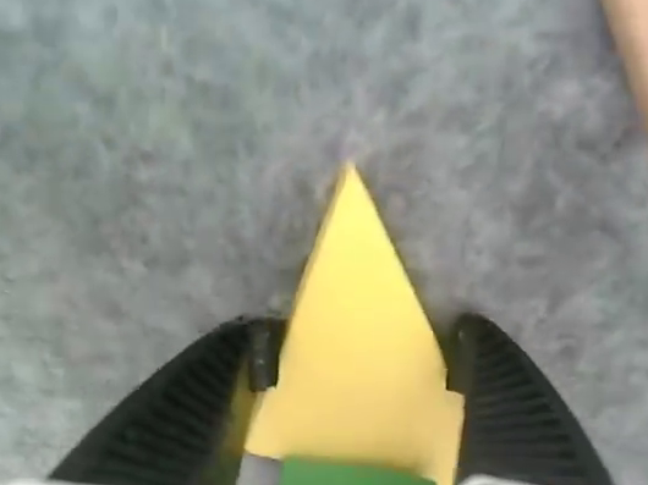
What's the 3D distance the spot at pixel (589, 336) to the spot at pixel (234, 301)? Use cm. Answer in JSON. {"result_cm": 7.8}
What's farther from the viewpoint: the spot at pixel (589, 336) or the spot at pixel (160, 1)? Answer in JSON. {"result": "spot at pixel (589, 336)"}
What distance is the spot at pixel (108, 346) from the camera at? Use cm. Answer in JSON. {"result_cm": 12.6}
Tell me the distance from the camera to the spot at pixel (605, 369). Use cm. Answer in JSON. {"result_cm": 12.8}
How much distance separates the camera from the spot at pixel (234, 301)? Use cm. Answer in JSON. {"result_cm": 12.0}
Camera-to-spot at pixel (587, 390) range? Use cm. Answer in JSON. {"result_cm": 13.1}
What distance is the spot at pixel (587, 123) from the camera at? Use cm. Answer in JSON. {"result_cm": 10.1}
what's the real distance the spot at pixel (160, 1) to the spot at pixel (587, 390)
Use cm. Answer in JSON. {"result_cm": 12.2}
